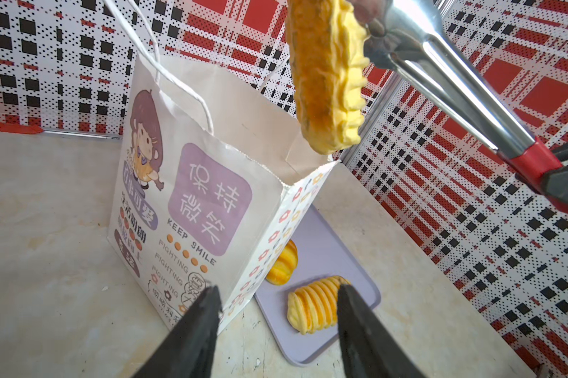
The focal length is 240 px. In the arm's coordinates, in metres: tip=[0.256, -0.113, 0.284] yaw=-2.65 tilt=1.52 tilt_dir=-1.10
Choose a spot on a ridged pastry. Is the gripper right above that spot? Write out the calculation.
Ridged pastry: at (324, 33)
Going straight down, the gripper lands: below the image
Error right in the image: about 0.000 m
Error up in the image: about 0.133 m
Image right, in the arm's axes = (cos(yaw), sin(yaw)) = (cos(-2.65), sin(-2.65)) = (-0.882, -0.472)
Image up, in the arm's axes = (-sin(yaw), cos(yaw)) = (0.472, -0.882)
Move = error right * image right + error up * image up = 0.000 * (-0.882, -0.472) + 0.133 * (0.472, -0.882) = (0.063, -0.117) m
New position = tip + move = (0.256, -0.113) + (0.063, -0.117) = (0.319, -0.230) m
Distance to move = sqrt(0.063^2 + (-0.117)^2) = 0.133 m
Lined up (within 0.02 m)? 0.133 >= 0.02, so no
